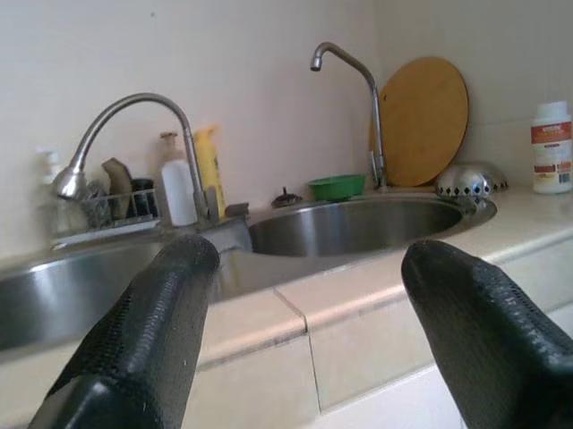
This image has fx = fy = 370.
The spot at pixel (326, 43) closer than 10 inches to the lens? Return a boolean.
false
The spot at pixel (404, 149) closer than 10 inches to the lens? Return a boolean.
false
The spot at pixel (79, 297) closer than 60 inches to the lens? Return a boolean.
true
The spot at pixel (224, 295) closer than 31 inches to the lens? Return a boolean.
true
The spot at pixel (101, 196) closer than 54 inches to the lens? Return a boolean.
true
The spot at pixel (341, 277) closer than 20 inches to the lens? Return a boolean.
true
